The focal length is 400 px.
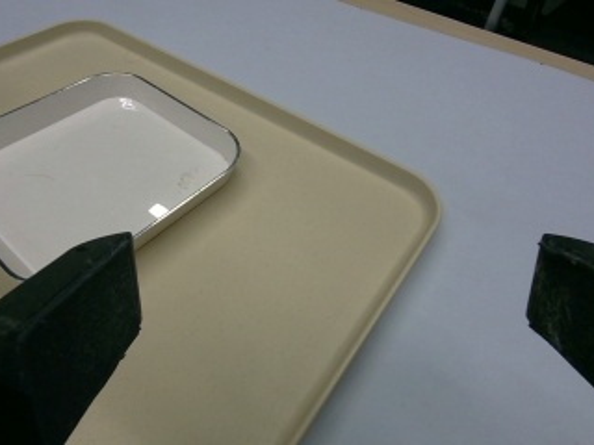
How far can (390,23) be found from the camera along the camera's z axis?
1.422 ft

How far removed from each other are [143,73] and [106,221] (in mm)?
163

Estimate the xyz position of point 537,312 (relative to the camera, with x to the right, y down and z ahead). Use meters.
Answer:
(0.053, 0.020, 0.088)

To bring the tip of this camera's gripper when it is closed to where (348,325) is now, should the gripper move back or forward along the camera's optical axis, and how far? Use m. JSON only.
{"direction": "forward", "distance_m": 0.096}

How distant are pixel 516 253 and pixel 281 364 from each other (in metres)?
0.16

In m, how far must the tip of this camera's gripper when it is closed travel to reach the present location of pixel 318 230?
0.13

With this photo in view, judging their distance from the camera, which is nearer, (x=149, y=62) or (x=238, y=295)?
(x=238, y=295)

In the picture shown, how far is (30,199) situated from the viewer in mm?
250

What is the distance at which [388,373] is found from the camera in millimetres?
195

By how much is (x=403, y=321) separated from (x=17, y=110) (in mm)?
300

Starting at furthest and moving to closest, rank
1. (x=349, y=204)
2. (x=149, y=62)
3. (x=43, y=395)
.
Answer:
(x=149, y=62), (x=349, y=204), (x=43, y=395)

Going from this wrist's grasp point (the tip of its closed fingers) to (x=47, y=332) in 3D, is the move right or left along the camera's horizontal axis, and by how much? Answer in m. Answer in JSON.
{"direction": "left", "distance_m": 0.047}

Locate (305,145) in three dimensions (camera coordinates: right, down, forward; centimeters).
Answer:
(0.6, -5.6, 29.5)

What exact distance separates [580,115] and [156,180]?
352 mm

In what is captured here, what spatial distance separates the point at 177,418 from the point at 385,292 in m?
0.12

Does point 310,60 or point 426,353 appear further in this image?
point 310,60

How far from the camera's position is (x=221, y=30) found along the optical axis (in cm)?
40.5

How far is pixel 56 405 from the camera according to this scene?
0.06m

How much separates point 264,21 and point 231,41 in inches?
2.17

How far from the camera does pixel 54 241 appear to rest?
0.757 feet

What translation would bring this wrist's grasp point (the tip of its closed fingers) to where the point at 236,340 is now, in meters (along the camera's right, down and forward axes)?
(-0.039, 0.052, 0.088)

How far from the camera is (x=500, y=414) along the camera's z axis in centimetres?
18.6

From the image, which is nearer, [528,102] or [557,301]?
[557,301]

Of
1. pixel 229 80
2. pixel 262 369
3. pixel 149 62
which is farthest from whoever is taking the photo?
pixel 149 62

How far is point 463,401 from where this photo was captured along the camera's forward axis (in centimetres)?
18.9

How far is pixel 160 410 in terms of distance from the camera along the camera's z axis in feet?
0.58

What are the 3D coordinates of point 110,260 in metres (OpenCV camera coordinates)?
(-0.036, 0.007, 0.078)
